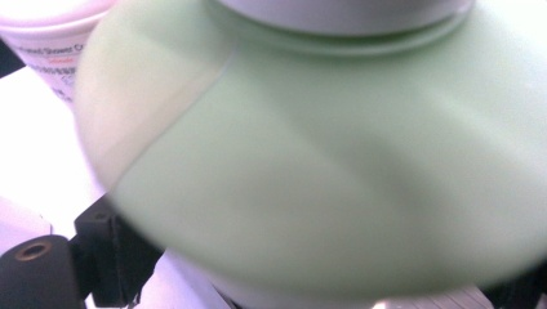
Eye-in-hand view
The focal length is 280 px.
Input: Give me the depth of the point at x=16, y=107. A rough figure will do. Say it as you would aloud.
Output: thirty centimetres
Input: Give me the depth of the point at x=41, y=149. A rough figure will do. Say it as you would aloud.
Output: twenty-six centimetres
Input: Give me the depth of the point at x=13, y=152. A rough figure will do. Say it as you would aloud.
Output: twenty-six centimetres
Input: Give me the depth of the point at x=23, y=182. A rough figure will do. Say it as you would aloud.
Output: twenty-five centimetres
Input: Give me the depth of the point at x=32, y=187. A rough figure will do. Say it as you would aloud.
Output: twenty-four centimetres
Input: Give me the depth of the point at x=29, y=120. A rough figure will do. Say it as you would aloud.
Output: twenty-nine centimetres
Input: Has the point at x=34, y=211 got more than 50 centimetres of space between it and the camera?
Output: nope
